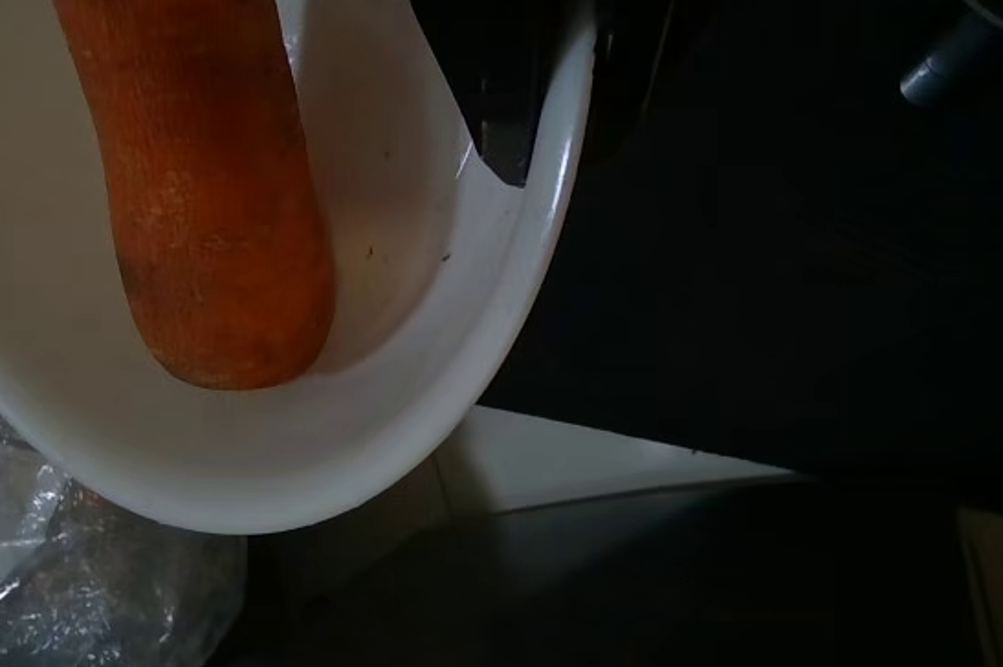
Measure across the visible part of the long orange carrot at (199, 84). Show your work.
True size ≈ 3.0 cm
Opposite edges: (89, 113), (288, 62)
Size in the image = √((288 - 89)² + (113 - 62)²) = 205 px
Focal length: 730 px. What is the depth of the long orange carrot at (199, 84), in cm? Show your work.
Distance = focal length × true size / size in the image = 730 × 3.0 / 205 = 10.7 cm
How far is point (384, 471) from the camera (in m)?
0.096
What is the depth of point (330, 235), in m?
0.134
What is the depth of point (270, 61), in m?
0.113
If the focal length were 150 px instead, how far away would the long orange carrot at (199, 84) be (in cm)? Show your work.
Distance = focal length × true size / size in the image = 150 × 3.0 / 205 = 2.2 cm
